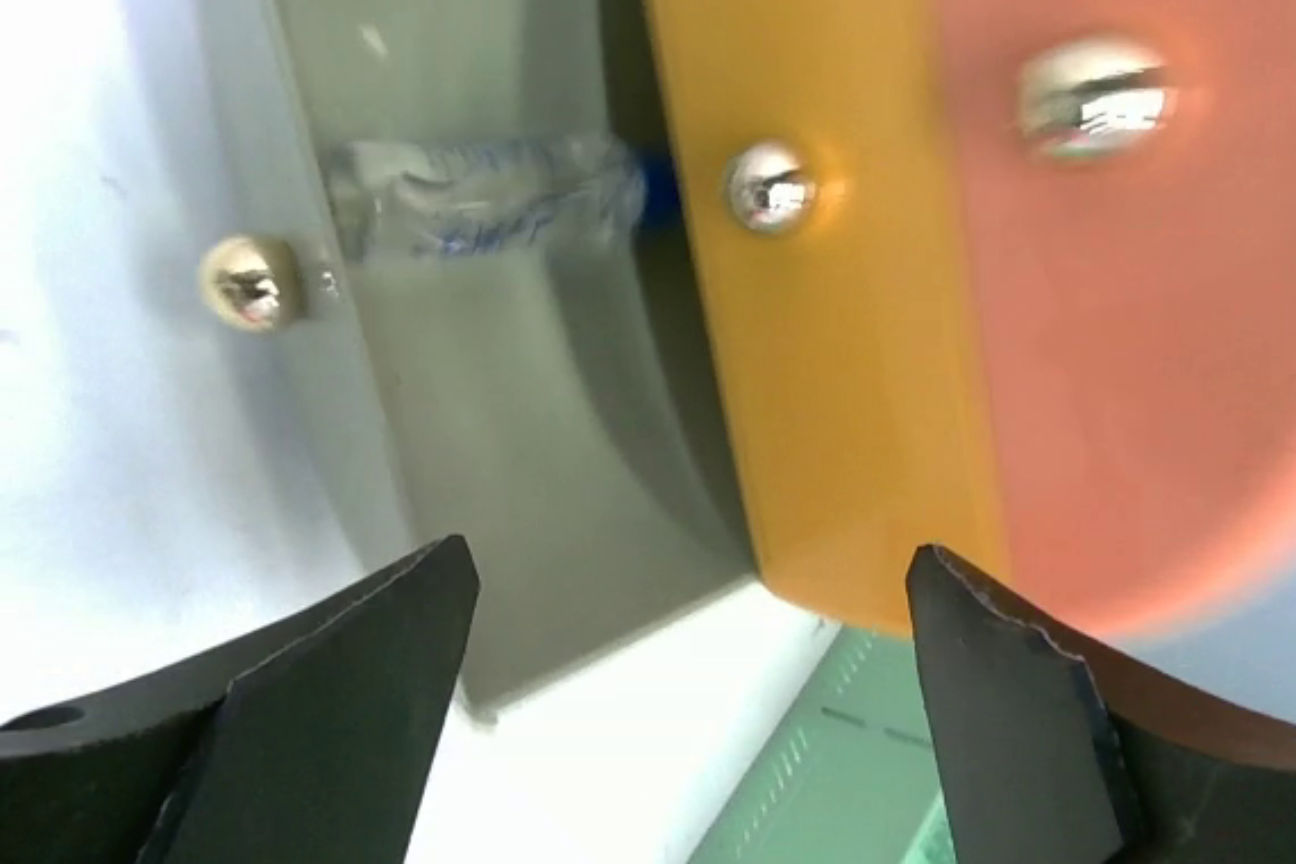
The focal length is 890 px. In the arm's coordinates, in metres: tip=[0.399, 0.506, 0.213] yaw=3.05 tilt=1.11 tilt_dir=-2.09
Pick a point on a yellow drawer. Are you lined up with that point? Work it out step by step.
Yellow drawer: pixel (829, 311)
Where the gripper would land, going straight down: (354, 537)
Offset right in the picture ≈ 0.069 m
Offset up in the picture ≈ 0.059 m
Picture right, in the arm's axes = (cos(yaw), sin(yaw)) = (cos(3.05), sin(3.05)) = (-0.996, 0.091)
Picture up, in the arm's axes = (-sin(yaw), cos(yaw)) = (-0.091, -0.996)
Move = offset right × picture right + offset up × picture up = 0.069 × (-0.996, 0.091) + 0.059 × (-0.091, -0.996) = (-0.074, -0.052) m
Target = tip + move = (0.399, 0.506) + (-0.074, -0.052) = (0.325, 0.454) m
Length of the move = √((-0.074)² + (-0.052)²) = 0.090 m
Lined up (within 0.02 m)? 0.090 ≥ 0.02, so no
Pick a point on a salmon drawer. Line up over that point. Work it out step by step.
Salmon drawer: pixel (1158, 289)
Where the gripper would land, going straight down: (354, 537)
Offset right in the picture ≈ 0.077 m
Offset up in the picture ≈ 0.051 m
Picture right, in the arm's axes = (cos(yaw), sin(yaw)) = (cos(3.05), sin(3.05)) = (-0.996, 0.091)
Picture up, in the arm's axes = (-sin(yaw), cos(yaw)) = (-0.091, -0.996)
Move = offset right × picture right + offset up × picture up = 0.077 × (-0.996, 0.091) + 0.051 × (-0.091, -0.996) = (-0.081, -0.044) m
Target = tip + move = (0.399, 0.506) + (-0.081, -0.044) = (0.318, 0.462) m
Length of the move = √((-0.081)² + (-0.044)²) = 0.092 m
Lined up already (within 0.02 m)? 0.092 ≥ 0.02, so no
